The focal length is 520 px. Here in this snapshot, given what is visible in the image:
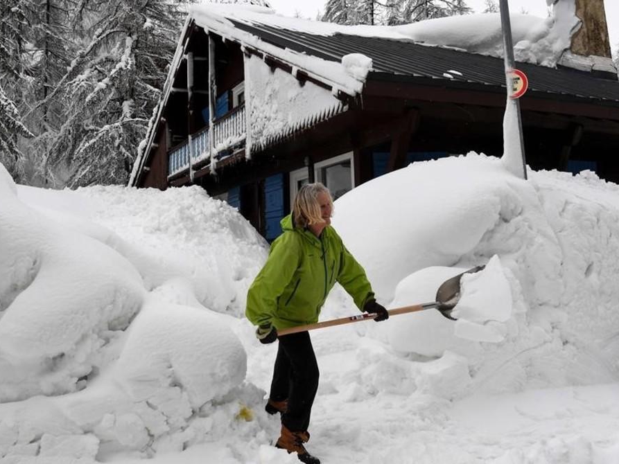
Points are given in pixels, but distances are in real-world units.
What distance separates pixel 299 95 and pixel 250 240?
2.72 meters

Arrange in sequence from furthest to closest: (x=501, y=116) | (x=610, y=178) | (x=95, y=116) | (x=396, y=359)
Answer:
(x=95, y=116), (x=610, y=178), (x=501, y=116), (x=396, y=359)

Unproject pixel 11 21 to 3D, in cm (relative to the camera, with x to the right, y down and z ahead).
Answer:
(-1040, -735, 1833)

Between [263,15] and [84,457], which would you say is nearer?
[84,457]

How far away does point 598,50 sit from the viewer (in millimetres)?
13600

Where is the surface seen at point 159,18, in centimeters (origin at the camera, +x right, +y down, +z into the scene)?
(-576, -820, 2004)

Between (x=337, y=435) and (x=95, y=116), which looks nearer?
(x=337, y=435)

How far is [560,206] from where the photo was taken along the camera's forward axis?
5.23 meters

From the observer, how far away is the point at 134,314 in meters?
3.21

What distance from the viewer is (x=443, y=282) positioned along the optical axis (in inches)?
168

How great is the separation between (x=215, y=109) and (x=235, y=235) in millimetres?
6524

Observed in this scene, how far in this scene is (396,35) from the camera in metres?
12.9

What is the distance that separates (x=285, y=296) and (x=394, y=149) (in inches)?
192

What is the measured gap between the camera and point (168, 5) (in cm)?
2060

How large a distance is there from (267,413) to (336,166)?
7.28 meters

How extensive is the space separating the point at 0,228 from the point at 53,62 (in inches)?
884

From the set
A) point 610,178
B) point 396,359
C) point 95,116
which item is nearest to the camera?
point 396,359

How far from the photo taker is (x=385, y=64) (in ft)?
24.8

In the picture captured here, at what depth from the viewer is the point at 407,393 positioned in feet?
12.7

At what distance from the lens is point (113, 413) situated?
279cm

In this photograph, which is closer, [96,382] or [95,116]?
[96,382]

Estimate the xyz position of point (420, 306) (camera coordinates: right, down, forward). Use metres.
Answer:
(0.78, 0.52, 3.62)

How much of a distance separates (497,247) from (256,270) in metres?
4.02
